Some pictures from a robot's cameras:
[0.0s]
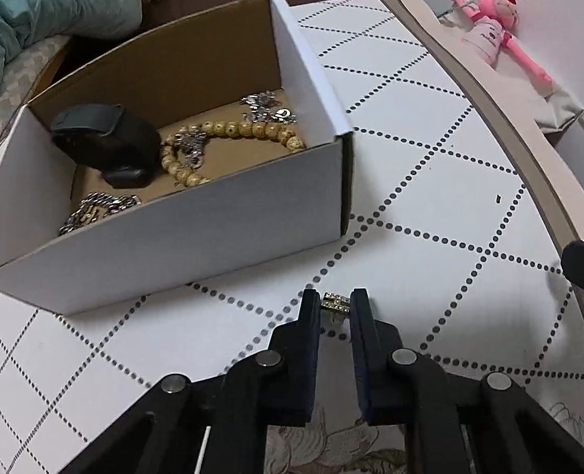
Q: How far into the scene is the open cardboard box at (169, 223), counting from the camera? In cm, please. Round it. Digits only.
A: 10
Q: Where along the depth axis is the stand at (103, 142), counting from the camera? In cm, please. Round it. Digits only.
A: 14
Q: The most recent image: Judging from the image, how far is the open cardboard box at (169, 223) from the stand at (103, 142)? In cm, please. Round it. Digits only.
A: 9
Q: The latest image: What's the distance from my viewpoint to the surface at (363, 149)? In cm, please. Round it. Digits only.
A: 17
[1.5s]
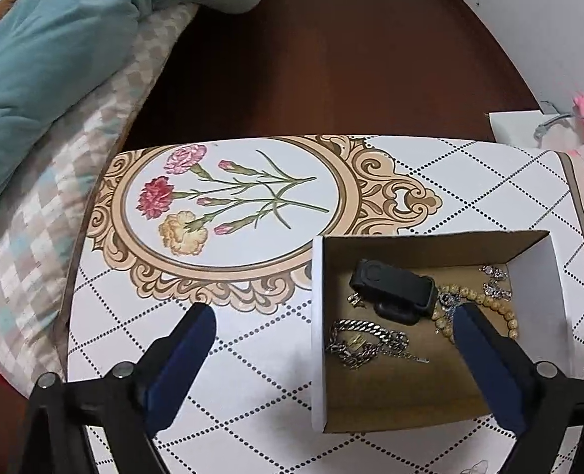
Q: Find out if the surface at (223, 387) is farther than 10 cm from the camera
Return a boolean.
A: true
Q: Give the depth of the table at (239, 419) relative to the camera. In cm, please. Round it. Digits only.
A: 21
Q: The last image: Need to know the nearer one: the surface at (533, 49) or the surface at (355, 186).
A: surface at (355, 186)
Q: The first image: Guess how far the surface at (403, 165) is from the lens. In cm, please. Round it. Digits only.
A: 16
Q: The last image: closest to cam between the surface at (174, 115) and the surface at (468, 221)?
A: surface at (468, 221)
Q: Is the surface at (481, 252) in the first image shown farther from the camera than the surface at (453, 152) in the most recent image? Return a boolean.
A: false
